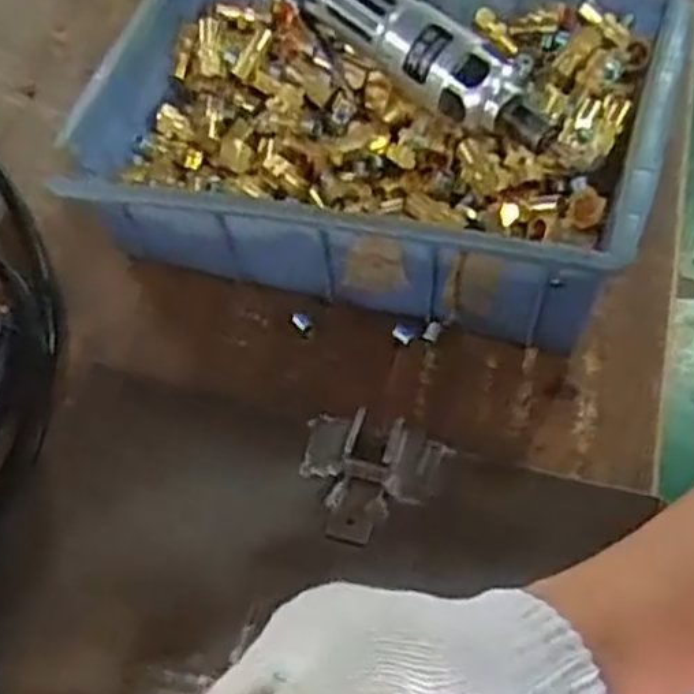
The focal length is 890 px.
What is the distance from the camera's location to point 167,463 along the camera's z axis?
17.03 inches

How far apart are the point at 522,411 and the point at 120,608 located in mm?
226

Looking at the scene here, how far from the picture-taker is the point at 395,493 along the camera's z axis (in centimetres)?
42.3

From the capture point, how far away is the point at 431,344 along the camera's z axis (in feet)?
1.593

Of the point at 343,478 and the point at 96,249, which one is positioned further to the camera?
the point at 96,249

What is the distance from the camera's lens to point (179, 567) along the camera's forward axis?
0.401m

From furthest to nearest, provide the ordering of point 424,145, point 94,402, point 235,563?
1. point 424,145
2. point 94,402
3. point 235,563

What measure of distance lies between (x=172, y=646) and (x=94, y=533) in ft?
0.213

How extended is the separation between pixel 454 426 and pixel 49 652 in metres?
0.224

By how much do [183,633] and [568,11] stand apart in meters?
0.396

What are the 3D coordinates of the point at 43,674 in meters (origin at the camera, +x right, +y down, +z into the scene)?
(-0.134, 0.144, 0.375)

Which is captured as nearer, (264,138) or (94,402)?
(94,402)

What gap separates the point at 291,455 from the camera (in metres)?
0.442

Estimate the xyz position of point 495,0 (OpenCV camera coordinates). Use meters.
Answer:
(0.085, -0.198, 0.548)

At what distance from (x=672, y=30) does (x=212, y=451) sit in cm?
33.1

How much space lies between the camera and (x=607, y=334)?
487mm

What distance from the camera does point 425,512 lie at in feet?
1.373

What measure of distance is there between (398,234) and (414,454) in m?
0.105

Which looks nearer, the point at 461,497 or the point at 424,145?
the point at 461,497

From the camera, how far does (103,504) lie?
0.413m

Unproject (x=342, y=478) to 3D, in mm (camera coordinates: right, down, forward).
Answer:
(-2, 64, 430)

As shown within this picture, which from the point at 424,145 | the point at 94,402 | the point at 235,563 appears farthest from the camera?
the point at 424,145

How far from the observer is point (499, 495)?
1.381 ft
